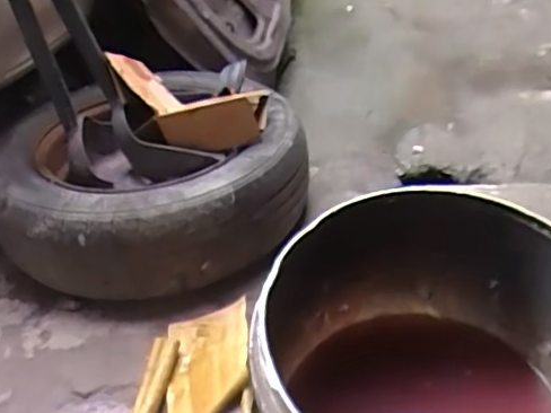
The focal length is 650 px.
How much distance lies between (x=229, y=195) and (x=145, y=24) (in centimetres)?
58.8

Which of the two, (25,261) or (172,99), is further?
(172,99)

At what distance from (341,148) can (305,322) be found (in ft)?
2.708

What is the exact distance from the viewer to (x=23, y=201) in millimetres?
1029

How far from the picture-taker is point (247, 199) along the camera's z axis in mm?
1044

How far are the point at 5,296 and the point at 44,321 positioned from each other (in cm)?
12.2

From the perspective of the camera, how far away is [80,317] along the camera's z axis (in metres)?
1.082

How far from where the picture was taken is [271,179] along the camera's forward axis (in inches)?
42.04

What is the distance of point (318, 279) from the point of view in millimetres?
659

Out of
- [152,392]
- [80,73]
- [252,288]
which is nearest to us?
[152,392]

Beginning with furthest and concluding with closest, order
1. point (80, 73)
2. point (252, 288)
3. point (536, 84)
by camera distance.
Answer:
point (536, 84) → point (80, 73) → point (252, 288)

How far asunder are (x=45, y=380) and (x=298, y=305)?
1.691 ft

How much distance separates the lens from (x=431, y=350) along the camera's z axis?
0.741 m

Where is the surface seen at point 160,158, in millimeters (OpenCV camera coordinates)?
(-198, -83, 1122)

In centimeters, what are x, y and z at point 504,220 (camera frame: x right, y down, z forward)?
(21.2, 1.3, 59.3)

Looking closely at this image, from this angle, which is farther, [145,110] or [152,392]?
[145,110]

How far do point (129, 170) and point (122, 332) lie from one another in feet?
1.061

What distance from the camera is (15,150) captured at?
1155 mm

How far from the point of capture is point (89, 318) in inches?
42.48

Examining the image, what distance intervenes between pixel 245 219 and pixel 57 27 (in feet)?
1.521

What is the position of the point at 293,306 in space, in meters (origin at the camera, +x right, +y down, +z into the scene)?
(0.018, 0.103, 0.668)

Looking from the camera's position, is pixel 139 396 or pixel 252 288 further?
pixel 252 288

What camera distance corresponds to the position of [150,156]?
1128mm
